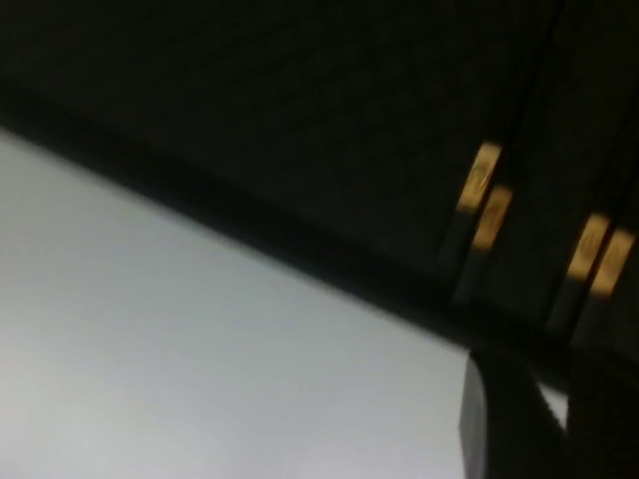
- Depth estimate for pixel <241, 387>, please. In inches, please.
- The depth is 8.9 in.
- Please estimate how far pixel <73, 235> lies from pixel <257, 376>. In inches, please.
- About 3.5 in, straight-line.
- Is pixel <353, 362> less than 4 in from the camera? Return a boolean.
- False
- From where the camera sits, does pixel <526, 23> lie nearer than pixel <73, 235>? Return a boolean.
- True
